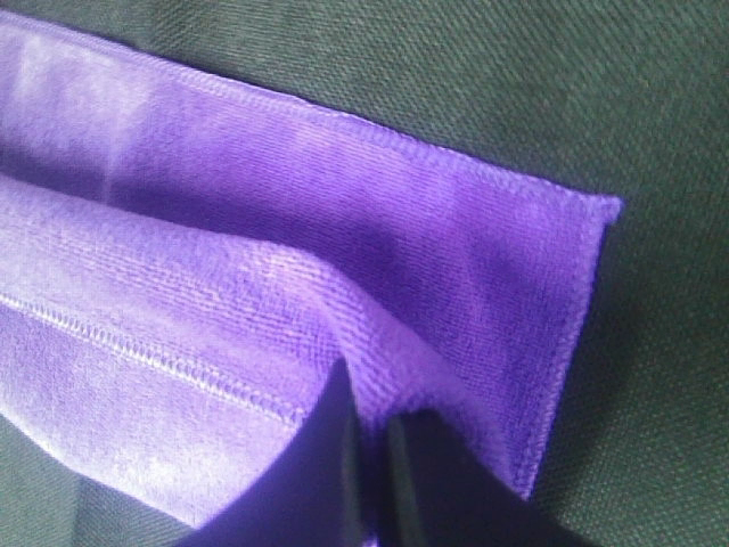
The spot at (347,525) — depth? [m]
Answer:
approx. 0.064 m
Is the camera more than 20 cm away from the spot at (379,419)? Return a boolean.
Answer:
false
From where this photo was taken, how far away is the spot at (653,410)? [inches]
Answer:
approx. 5.8 in
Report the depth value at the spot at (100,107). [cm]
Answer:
approx. 19.9 cm
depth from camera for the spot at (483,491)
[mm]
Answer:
approx. 71 mm
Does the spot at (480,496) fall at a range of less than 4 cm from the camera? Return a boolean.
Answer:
false
